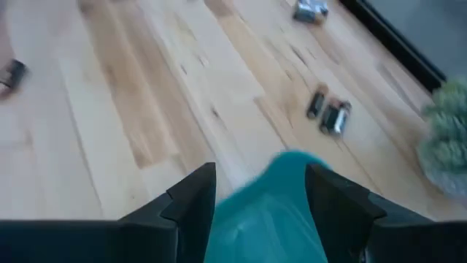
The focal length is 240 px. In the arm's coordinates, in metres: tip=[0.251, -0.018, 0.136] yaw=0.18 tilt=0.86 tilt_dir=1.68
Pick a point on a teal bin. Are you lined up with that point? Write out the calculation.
Teal bin: pixel (263, 229)
Spot straight below the gripper: (236, 219)
Offset right in the picture ≈ 0.026 m
Offset up in the picture ≈ -0.008 m
Picture right, in the arm's axes = (cos(yaw), sin(yaw)) = (cos(0.18), sin(0.18)) = (0.984, 0.179)
Picture up, in the arm's axes = (-sin(yaw), cos(yaw)) = (-0.179, 0.984)
Move = offset right * picture right + offset up * picture up = 0.026 * (0.984, 0.179) + (-0.008) * (-0.179, 0.984) = (0.027, -0.003) m
Target = tip + move = (0.251, -0.018) + (0.027, -0.003) = (0.278, -0.021) m
Distance to move = sqrt(0.027^2 + (-0.003)^2) = 0.027 m
Lined up (within 0.02 m)? 0.027 >= 0.02, so no
